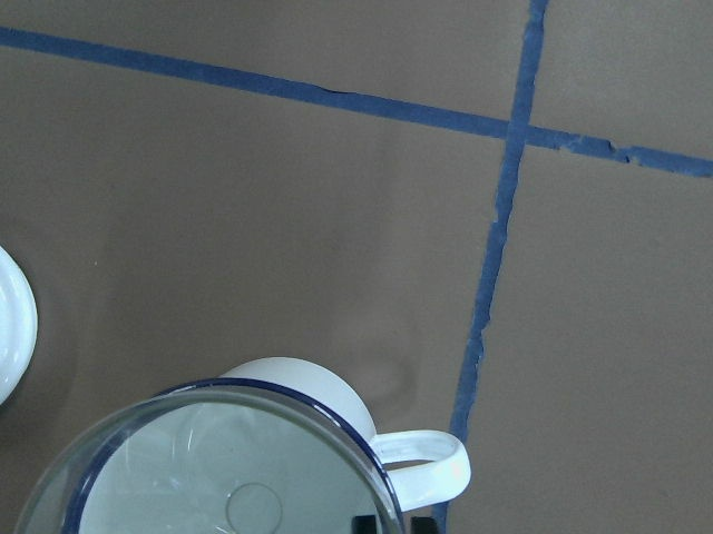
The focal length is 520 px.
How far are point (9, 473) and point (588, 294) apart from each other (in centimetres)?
30.8

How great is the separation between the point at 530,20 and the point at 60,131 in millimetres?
247

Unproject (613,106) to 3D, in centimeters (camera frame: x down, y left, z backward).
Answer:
(-8.2, -12.9, -25.9)

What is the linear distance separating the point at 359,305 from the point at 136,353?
0.116 metres

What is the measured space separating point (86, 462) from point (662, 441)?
25.9cm

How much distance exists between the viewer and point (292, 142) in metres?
0.263

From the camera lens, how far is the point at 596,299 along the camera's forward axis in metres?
0.258

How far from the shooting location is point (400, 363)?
10.23 inches

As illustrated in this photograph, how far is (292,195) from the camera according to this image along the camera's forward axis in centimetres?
26.3

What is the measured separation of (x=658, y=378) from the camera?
0.257 m

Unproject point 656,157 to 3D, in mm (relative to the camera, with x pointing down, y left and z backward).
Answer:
(-56, -150, -259)

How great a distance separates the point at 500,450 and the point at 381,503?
0.112 meters

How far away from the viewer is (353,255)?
26.1 centimetres

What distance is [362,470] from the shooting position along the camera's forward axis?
17.2cm

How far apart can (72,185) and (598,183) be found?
26.7 centimetres

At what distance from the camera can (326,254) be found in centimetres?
26.2

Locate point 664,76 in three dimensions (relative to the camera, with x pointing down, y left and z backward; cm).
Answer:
(-9.7, -15.5, -25.9)

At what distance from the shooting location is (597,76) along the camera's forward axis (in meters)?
0.260
